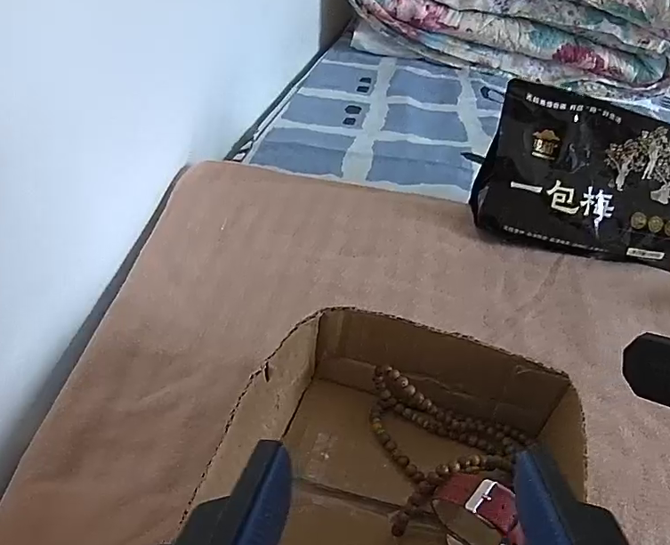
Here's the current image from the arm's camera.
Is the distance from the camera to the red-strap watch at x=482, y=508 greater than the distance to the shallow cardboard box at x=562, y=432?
No
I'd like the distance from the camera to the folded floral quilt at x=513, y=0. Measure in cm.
95.5
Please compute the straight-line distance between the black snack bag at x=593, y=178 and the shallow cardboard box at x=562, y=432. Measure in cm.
28.6
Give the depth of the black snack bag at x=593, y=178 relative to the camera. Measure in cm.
47.5
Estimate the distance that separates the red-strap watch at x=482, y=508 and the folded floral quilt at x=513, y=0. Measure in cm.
101.5
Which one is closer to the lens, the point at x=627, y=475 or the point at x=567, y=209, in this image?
point at x=627, y=475
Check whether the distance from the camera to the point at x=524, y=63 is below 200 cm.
Yes
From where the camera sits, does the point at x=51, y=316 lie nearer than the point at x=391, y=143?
Yes
